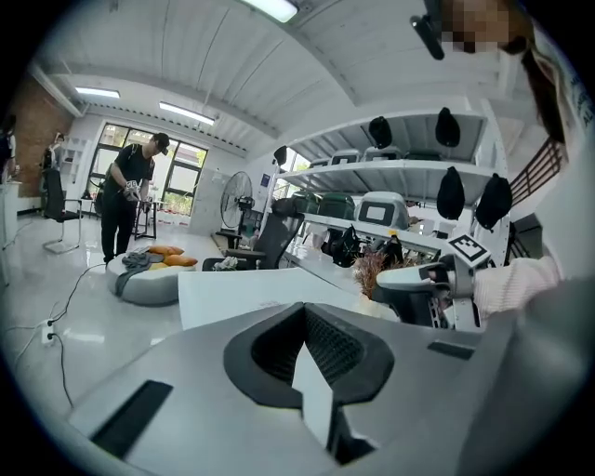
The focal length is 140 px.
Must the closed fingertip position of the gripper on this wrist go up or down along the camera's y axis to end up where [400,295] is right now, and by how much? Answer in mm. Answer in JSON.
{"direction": "down", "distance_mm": 31}

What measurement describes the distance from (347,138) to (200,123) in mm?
3760

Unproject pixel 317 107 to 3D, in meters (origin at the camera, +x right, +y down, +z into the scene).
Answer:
(0.273, -2.100, 1.794)

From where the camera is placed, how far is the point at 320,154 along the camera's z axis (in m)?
1.626

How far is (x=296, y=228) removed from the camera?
1.015 meters

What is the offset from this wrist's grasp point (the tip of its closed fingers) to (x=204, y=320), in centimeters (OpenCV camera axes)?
(-23.7, 14.5, 15.6)

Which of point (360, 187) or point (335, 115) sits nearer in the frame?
point (360, 187)

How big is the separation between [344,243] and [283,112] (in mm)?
2727

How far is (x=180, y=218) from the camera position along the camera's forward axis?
2.981m

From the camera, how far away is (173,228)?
2.876 m

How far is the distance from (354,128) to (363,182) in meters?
0.482

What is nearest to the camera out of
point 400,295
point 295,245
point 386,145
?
point 400,295

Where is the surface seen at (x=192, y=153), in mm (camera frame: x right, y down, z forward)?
(-3154, -2434, 3172)

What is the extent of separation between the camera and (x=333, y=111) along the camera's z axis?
1.768 meters

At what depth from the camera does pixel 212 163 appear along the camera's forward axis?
3464 millimetres

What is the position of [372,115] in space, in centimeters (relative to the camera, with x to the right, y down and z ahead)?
(103.6, -175.2, 152.4)

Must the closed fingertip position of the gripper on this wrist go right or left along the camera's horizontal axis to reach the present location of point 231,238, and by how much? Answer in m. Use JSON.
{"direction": "left", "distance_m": 0.626}

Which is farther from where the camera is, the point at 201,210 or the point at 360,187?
the point at 201,210

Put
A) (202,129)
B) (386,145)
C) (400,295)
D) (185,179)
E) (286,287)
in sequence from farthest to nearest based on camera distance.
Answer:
(185,179) → (202,129) → (386,145) → (286,287) → (400,295)

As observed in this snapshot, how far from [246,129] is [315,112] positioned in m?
1.852

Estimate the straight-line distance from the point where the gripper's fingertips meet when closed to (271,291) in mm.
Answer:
423

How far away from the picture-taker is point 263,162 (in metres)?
4.526

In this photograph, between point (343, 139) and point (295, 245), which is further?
point (295, 245)

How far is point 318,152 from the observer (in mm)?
1568

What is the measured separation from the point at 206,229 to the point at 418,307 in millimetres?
4307

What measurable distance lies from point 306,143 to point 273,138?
187.8 cm

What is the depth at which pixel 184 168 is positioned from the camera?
3.154m
